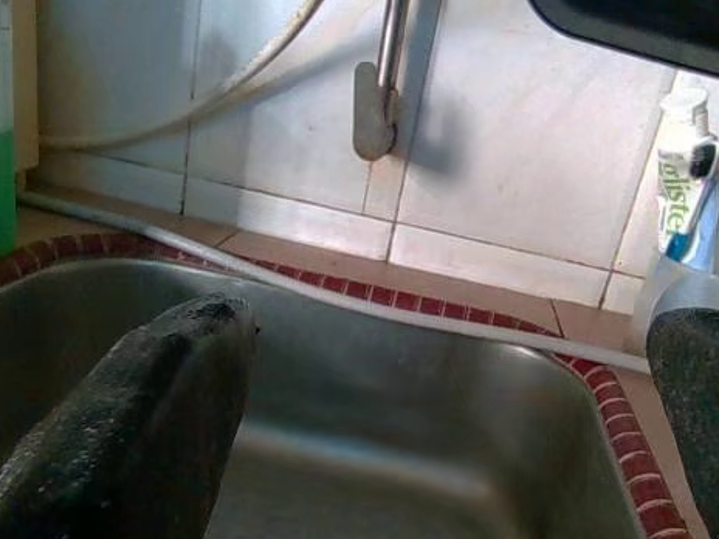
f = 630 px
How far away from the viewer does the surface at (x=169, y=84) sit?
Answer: 53.5 centimeters
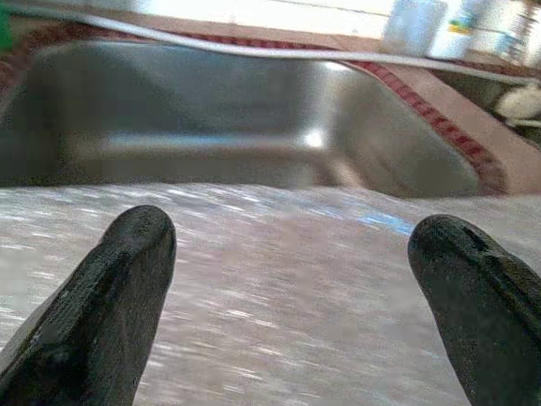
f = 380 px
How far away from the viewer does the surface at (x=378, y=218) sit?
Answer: 19.7 centimeters
